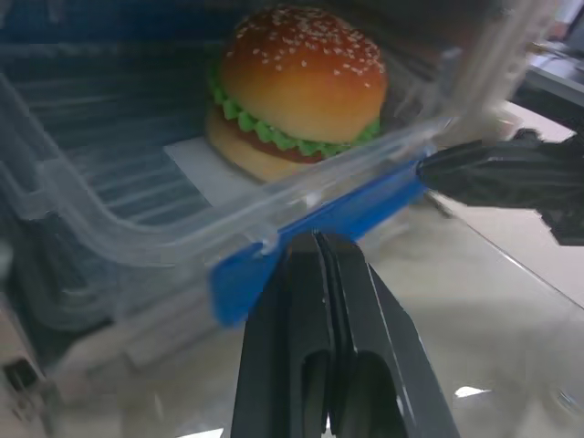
Measured from the camera, the farther of point column 526, row 265 and point column 467, row 46 is point column 526, row 265.
The camera is separated from point column 182, row 349 by 17 centimeters.
Point column 182, row 349 and point column 467, row 46 are 23 centimeters apart.
Point column 412, row 273 and point column 166, row 396 differ in depth, and the closer of them is point column 166, row 396.
The camera sees point column 224, row 78 at a depth of 20 centimeters.
The picture puts point column 387, row 199 at a depth of 20 centimeters.
Straight-line distance, point column 224, row 78 to point column 166, row 396: 17 centimeters.
